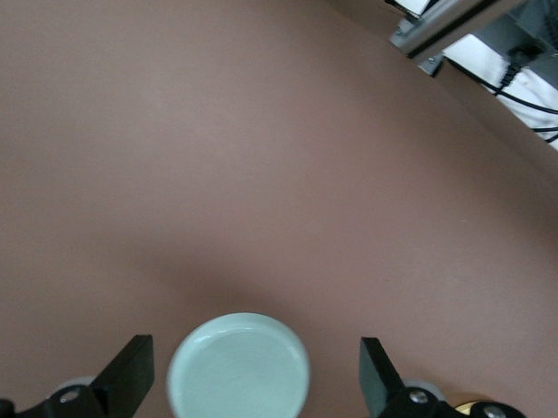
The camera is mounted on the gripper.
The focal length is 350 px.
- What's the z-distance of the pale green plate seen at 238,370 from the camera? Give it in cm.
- 44.0 cm
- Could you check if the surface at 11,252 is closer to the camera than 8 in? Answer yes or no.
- No
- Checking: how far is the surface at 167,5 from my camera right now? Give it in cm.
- 41.6 cm
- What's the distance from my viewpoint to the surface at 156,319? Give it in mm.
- 438 mm
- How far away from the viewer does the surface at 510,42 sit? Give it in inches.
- 18.0 in
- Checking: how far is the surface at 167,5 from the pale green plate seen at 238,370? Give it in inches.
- 17.9 in
